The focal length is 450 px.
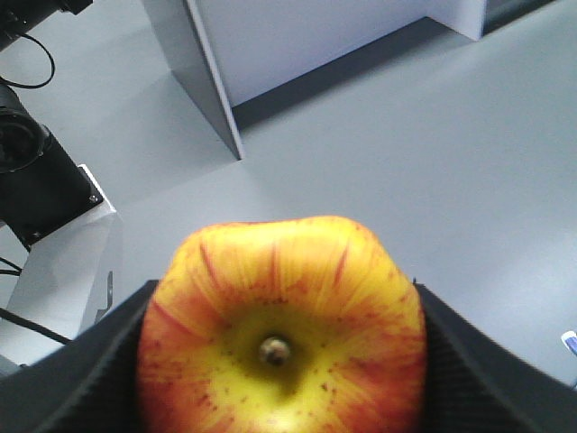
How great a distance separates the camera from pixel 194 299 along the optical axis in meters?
0.092

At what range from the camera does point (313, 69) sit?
200.4cm

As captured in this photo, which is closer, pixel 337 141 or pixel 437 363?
pixel 437 363

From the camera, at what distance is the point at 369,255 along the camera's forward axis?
0.093m

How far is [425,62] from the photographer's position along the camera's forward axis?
1.892 metres

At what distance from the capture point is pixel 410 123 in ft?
5.471

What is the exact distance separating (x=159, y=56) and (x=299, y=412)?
2.353m

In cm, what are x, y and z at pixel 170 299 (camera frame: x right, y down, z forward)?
(-2.5, 2.1, 9.4)

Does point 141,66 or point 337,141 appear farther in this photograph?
point 141,66

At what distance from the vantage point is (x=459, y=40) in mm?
1961

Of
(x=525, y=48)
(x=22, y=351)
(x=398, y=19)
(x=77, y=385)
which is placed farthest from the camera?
(x=398, y=19)

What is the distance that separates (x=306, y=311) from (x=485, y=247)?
4.336 feet

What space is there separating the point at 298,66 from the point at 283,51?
11.5 centimetres

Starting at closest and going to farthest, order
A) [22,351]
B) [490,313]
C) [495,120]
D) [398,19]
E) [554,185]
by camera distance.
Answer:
[22,351] < [490,313] < [554,185] < [495,120] < [398,19]

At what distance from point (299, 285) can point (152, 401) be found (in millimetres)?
37

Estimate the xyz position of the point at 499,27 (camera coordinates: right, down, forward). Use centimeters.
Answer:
(91.8, -75.5, 197.3)

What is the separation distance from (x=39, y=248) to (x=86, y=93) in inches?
70.64

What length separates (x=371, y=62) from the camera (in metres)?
1.947

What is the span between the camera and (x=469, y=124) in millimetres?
1614

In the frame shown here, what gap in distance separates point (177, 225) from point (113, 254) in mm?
1007

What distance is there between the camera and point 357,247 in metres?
0.093

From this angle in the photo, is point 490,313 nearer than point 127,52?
Yes

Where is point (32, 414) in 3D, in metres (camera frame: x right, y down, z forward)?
(-0.038, 0.031, 0.065)
